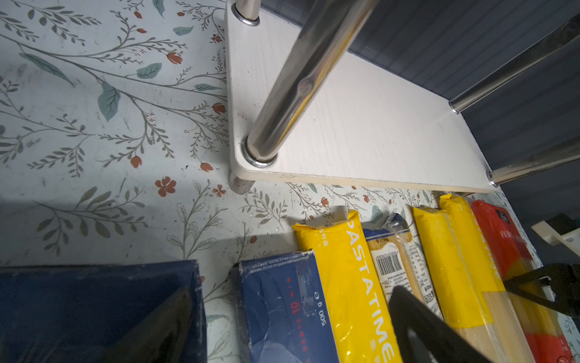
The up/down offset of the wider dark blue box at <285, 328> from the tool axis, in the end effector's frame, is 6.7 cm down.
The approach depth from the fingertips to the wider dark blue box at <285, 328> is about 2.6 cm.
